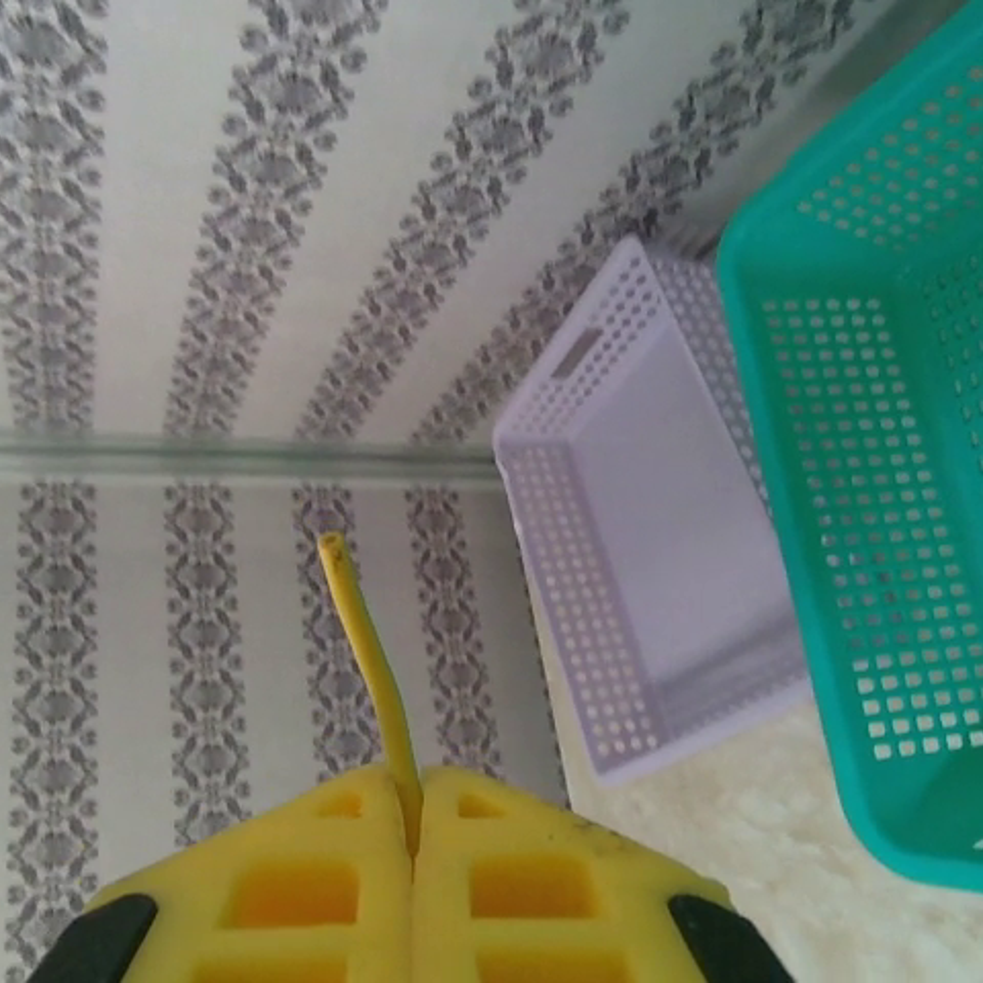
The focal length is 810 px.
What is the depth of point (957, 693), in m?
0.403
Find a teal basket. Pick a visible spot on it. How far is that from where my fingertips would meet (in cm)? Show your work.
Where the fingertips would meet: pixel (415, 804), depth ≈ 9.3 cm
Teal basket: pixel (893, 271), depth ≈ 46.5 cm
Ahead = object depth − fingertip depth = 46.5 − 9.3 = 37.2 cm
Right of the fingertips ≈ 28.2 cm
Down from the fingertips ≈ -16.9 cm
Straight-line distance = √(ahead² + right² + down²) = √(37.2² + 28.2² + (-16.9)²) = 49.6 cm
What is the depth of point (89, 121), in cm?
45.8
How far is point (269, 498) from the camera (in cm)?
87.1
